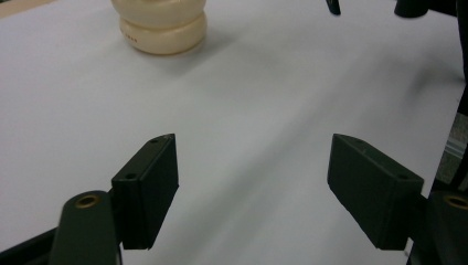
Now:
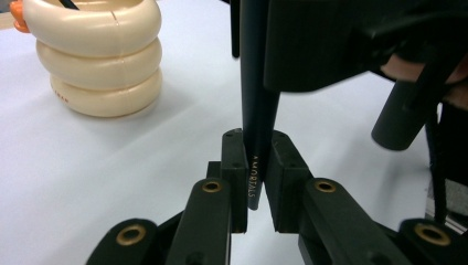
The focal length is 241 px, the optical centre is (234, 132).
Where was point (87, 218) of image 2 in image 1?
[166, 122]
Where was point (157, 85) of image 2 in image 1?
[203, 25]
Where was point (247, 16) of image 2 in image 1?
moved
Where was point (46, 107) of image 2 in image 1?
[118, 50]
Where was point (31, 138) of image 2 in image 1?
[113, 72]
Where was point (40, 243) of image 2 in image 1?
[138, 137]
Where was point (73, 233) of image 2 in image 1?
[159, 132]
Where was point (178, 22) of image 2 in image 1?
out of view
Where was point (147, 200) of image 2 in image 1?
[208, 111]
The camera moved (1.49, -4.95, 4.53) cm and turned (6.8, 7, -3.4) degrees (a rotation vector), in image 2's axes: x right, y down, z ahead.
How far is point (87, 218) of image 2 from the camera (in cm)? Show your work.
Same point in image 1: (166, 122)
Lens distortion: small
With the camera's turn undone = (166, 122) rotated by (-6.8, -7, 3.4) degrees = (133, 146)
Parallax in y = 146 - 218 = -72 px
Pixels from centre = 146 - 132 = 14 px
Depth = (focal length * move down - pixels from centre * move ahead) / parallax = (241 * (-4.95) - 14 * 4.53) / (-72) = (-1192.95 - 63.42) / (-72) = -1256.37 / (-72) = 17.4 cm
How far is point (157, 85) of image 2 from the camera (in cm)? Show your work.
Same point in image 1: (203, 25)
Lens distortion: small
With the camera's turn undone = (203, 25) rotated by (-6.8, -7, 3.4) degrees = (180, 53)
Parallax in y = 53 - 85 = -32 px
Pixels from centre = 53 - 132 = -79 px
Depth = (focal length * move down - pixels from centre * move ahead) / parallax = (241 * (-4.95) - (-79) * 4.53) / (-32) = (-1192.95 - (-357.87)) / (-32) = -835.08 / (-32) = 26.1 cm
